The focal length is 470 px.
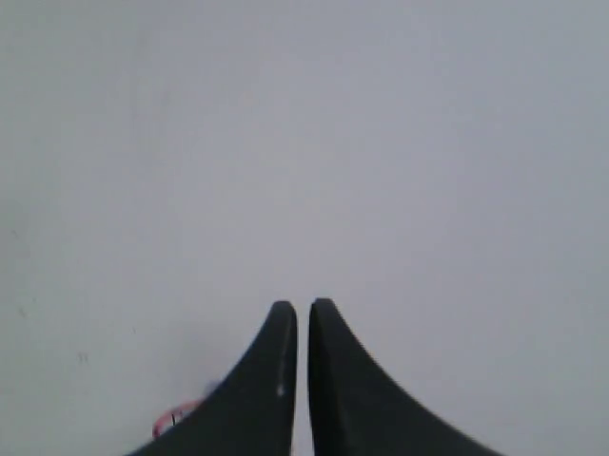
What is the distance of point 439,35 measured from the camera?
43.2 centimetres

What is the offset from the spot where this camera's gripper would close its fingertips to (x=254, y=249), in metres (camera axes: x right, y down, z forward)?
(-0.040, 0.002, 0.269)

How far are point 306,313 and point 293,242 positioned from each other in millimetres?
289

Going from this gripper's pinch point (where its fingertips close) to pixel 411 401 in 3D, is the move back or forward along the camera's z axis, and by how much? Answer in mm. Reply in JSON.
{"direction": "back", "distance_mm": 46}

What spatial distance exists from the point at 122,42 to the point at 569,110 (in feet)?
1.329

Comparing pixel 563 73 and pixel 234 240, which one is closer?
pixel 234 240

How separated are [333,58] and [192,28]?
0.122 m

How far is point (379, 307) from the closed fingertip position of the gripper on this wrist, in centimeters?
29.7

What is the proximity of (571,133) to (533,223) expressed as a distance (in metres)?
0.095

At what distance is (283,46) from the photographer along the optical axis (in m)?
0.407

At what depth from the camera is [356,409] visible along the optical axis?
2.76 inches

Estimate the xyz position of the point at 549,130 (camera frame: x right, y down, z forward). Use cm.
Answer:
(23.0, -7.3, 44.2)

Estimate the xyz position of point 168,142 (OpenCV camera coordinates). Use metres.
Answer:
(-0.110, -0.055, 0.385)

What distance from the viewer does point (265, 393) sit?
0.075 metres

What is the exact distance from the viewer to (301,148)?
40.3cm

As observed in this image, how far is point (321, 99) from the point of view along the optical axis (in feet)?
1.341

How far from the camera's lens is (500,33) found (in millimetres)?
441

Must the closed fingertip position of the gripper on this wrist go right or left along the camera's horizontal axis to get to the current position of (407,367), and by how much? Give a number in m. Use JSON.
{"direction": "right", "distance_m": 0.091}

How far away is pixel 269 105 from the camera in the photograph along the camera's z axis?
40.1 centimetres

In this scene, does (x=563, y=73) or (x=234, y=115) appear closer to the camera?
(x=234, y=115)

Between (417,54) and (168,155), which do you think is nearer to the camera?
(168,155)

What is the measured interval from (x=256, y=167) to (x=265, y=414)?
33.4 cm

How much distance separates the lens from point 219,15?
0.400 meters

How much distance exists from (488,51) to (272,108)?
0.210 metres

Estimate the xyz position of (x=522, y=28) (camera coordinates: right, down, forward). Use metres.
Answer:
(0.206, -0.170, 0.445)

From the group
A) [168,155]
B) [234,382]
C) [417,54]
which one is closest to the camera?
[234,382]

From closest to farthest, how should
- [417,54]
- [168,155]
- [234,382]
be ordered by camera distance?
[234,382] → [168,155] → [417,54]
